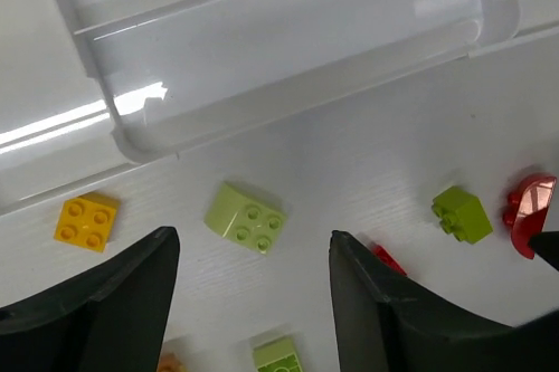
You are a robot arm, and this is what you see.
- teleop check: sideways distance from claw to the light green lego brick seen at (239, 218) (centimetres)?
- Left by 1.2 cm.
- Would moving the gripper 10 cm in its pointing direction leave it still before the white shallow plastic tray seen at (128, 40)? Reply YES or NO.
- YES.
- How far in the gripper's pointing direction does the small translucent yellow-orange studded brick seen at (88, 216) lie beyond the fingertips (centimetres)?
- About 7.9 cm.
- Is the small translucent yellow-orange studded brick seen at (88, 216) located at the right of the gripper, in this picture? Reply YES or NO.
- NO.
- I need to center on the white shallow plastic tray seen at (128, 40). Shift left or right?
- Left.
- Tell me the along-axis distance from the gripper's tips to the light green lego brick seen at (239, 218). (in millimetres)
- About 89 mm.
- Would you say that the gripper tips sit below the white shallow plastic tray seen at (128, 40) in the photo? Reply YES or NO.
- YES.
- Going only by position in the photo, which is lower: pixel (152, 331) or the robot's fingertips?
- Pixel (152, 331).
